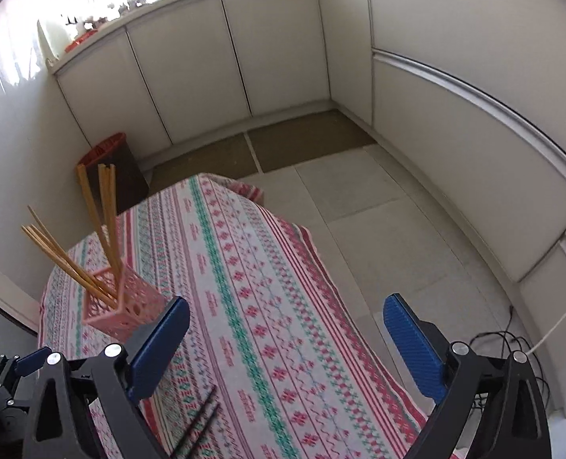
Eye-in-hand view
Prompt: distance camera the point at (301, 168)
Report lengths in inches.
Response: 35.3 inches

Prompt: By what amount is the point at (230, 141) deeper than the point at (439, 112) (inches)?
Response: 25.5 inches

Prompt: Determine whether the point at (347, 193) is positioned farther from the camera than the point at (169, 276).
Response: yes

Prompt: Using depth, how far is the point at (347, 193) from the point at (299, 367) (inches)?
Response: 24.7 inches

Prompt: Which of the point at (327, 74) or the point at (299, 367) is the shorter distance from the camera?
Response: the point at (299, 367)

